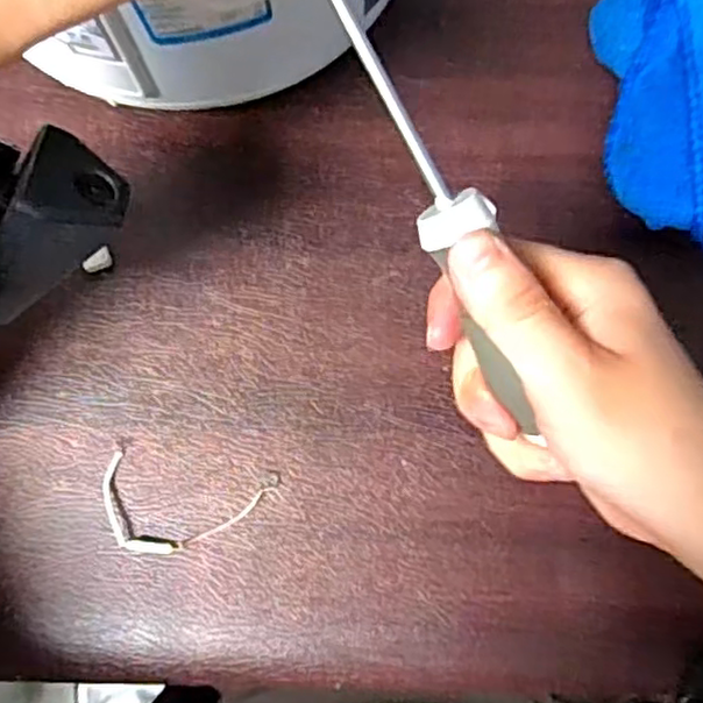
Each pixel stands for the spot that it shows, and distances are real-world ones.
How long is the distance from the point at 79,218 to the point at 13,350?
0.487 feet

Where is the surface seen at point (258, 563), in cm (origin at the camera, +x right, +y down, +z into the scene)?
(-3.9, 9.0, 33.3)

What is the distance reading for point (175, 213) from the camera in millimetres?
356

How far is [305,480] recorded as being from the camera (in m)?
0.338

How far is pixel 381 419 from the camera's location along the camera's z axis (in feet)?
1.124

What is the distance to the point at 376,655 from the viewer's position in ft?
1.074

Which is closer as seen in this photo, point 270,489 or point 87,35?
point 87,35

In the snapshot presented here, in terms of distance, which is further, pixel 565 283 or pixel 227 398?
pixel 227 398

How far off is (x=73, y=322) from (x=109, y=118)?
9.8cm

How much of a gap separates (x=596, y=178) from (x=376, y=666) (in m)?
0.239

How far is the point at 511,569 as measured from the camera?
33.2 centimetres

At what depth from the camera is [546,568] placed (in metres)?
0.332

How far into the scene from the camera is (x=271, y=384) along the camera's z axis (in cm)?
34.4

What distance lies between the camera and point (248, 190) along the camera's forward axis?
0.357 meters

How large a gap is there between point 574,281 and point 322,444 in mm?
149

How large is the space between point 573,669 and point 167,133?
0.300m

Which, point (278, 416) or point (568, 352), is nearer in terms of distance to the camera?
point (568, 352)

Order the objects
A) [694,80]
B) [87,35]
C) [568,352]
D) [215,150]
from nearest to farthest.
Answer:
1. [568,352]
2. [87,35]
3. [694,80]
4. [215,150]

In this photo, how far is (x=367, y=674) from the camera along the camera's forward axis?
0.328m

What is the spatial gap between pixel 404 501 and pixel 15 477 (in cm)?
16.8

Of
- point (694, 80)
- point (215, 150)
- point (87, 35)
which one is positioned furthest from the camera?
point (215, 150)

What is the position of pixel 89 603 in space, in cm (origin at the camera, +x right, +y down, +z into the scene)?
(-11.0, 10.6, 33.3)

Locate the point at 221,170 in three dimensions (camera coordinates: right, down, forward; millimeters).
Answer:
(-60, -84, 358)
